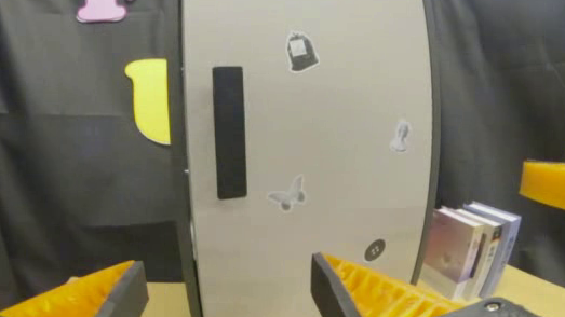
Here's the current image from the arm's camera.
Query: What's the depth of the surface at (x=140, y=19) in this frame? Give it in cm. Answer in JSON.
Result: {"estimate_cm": 97.3}
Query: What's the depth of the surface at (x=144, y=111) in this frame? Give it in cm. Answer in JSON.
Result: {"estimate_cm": 98.0}
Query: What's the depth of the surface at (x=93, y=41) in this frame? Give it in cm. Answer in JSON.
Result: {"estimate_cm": 92.3}
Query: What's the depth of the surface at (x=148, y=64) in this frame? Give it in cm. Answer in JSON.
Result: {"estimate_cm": 98.2}
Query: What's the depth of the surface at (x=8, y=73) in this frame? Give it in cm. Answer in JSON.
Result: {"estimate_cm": 79.6}
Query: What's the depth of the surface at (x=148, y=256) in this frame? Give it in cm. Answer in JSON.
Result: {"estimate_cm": 101.3}
